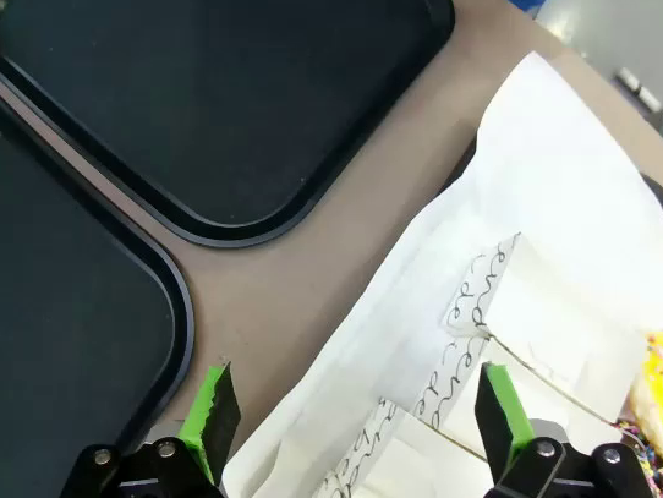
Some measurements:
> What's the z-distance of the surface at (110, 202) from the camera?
23.7 cm
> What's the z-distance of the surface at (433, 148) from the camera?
26.1 cm
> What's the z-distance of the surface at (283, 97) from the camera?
25.3 cm
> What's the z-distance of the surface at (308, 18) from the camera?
26.4 cm
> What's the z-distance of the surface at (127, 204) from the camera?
23.9 cm
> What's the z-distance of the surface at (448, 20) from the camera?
27.0 cm
